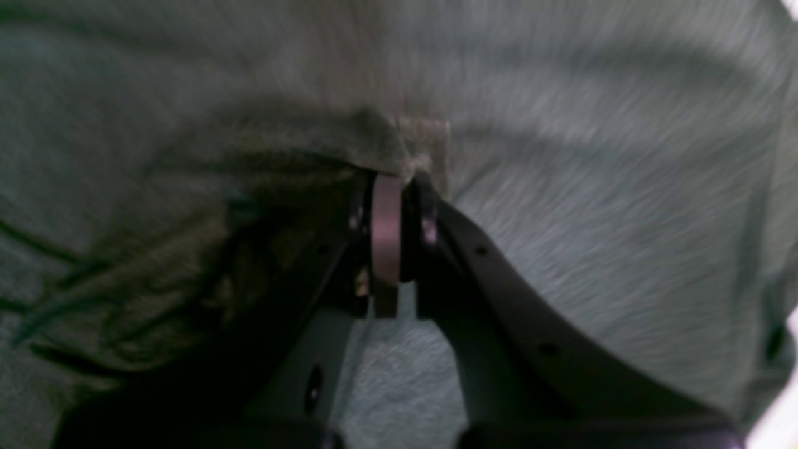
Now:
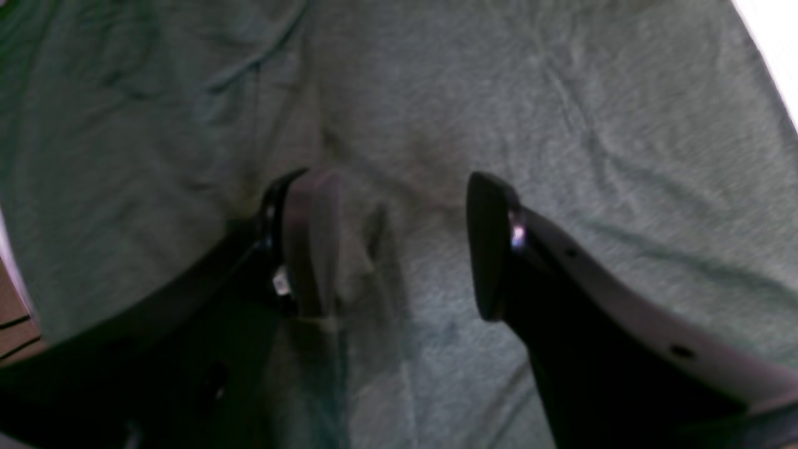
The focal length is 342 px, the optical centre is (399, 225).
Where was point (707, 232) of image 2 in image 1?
[564, 33]
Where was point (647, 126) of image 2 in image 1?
out of view
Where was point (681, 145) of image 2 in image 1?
out of view
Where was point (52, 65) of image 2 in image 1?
out of view
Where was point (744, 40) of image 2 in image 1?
out of view
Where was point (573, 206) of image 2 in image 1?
[375, 44]
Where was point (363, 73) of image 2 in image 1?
out of view
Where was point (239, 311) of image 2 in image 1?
on the gripper
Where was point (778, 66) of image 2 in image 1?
out of view
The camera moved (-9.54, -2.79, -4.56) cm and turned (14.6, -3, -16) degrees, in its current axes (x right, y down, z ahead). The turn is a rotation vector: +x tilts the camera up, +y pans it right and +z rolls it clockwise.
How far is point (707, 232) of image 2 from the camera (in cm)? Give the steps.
Same point in image 1: (564, 33)
Lens distortion: small
Without the rotation = (564, 33) rotated by (-14.6, 3, 16) degrees = (604, 181)
Parallax in x = 604 − 707 = -103 px
Pixels from centre = 604 − 399 = 205 px
Depth = (focal length × move right − pixels from centre × move ahead) / parallax = (342 × (-9.54) − 205 × (-4.56)) / (-103) = (-3262.68 − (-934.8)) / (-103) = -2327.88 / (-103) = 22.6 cm
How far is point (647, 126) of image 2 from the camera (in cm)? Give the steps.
Same point in image 1: out of view, so can't triangulate
Depth by eye ≈ 22.3 cm
